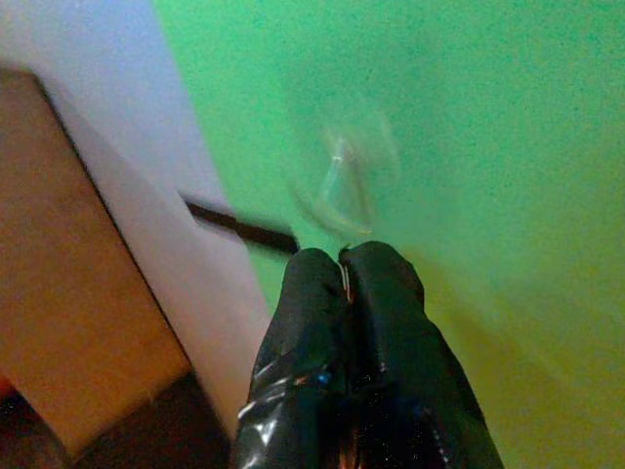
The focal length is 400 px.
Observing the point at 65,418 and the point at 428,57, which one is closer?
the point at 428,57

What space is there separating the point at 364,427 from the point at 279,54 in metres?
0.11

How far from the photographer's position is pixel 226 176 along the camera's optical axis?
0.20 metres

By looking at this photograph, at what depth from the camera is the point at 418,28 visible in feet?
0.28

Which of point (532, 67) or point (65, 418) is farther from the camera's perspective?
point (65, 418)

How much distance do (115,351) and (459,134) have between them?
544 mm

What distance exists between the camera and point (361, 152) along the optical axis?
118 mm

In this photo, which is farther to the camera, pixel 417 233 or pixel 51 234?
pixel 51 234

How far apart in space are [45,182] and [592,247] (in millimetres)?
505

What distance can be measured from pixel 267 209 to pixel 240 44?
0.232 feet

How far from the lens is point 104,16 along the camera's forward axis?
220 millimetres

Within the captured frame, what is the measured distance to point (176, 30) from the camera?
0.17m

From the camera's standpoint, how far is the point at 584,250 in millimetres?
84

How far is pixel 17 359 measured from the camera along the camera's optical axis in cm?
45.2

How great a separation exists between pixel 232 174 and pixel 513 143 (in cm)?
13.4

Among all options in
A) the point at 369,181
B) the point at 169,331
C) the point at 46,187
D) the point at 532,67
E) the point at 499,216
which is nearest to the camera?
the point at 532,67

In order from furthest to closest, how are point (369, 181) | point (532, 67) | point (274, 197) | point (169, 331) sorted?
point (169, 331)
point (274, 197)
point (369, 181)
point (532, 67)

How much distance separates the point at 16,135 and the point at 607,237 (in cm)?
51.3

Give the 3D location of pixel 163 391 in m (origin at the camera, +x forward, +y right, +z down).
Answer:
(0.582, -0.218, 0.238)

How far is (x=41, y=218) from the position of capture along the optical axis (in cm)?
44.1

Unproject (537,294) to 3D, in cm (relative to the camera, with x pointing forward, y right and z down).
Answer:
(9.7, 5.5, 1.6)

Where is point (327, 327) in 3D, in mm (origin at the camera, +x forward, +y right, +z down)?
(66, 3, 16)

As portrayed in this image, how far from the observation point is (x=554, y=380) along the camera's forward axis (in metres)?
0.10
